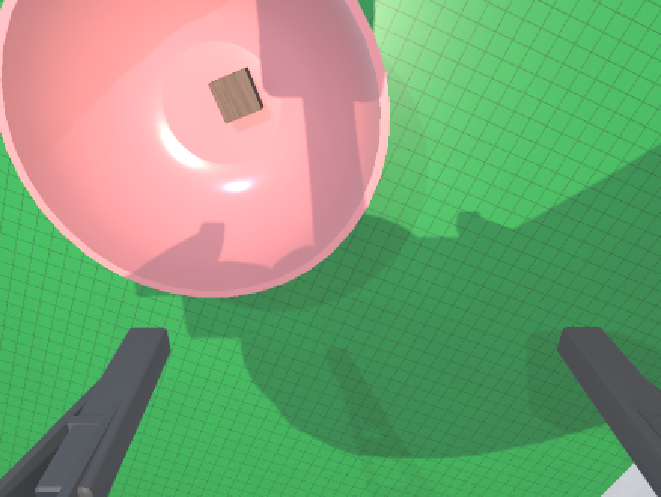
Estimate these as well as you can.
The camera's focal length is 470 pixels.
The photo places the block at (237,95) at a depth of 191 mm.
The camera is separated from point (205,76) by 196 mm.
The bowl at (160,128) lies at a distance from point (307,202) of about 72 mm.
From the viewpoint of this photo, the bowl at (160,128) is 204 mm away.
From the viewpoint of this photo, point (441,136) is 213 mm away.
